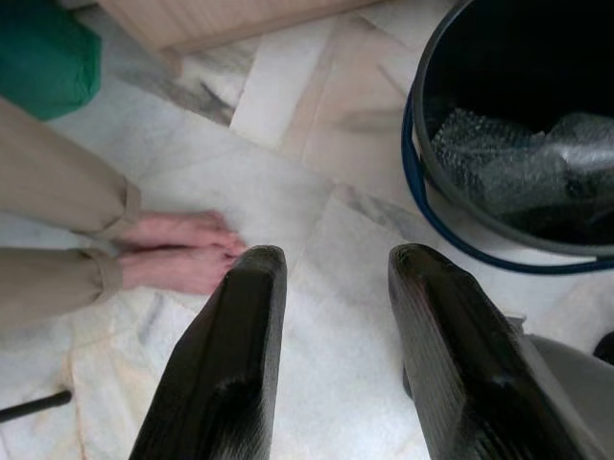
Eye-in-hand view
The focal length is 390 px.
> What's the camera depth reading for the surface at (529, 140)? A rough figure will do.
53 cm
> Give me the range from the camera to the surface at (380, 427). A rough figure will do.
58 cm
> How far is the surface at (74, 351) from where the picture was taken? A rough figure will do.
70 cm
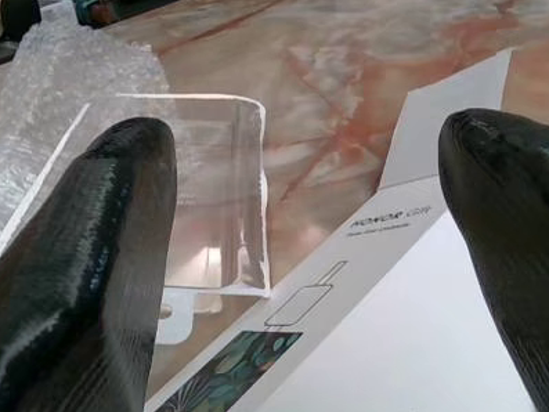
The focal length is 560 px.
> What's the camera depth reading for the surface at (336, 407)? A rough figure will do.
14 cm
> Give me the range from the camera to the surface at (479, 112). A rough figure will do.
9 cm
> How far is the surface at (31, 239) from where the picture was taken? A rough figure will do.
6 cm
